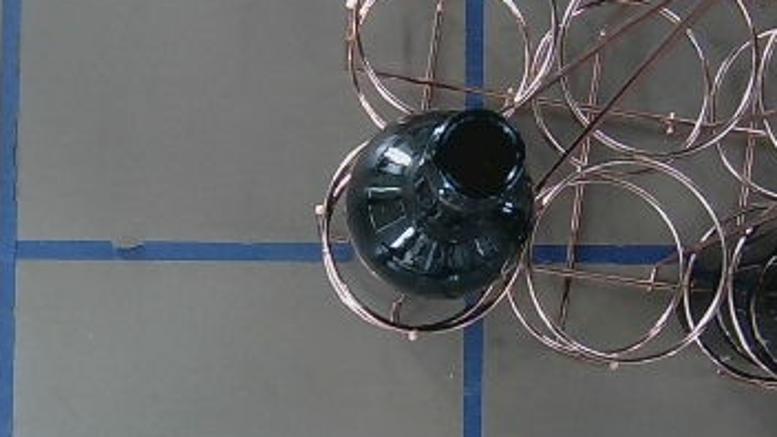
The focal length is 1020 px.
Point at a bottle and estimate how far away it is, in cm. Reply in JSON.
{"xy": [442, 186], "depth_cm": 28.6}
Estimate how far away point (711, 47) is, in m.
0.54
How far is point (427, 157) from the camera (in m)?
0.29
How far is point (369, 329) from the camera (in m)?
0.54
